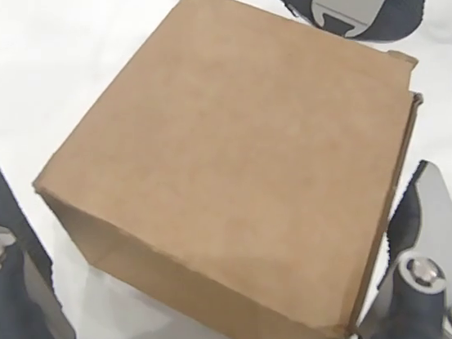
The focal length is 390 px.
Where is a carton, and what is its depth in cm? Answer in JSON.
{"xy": [239, 150], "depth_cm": 10.4}
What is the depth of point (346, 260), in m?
0.09
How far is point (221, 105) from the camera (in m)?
0.11
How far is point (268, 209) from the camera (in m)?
0.10
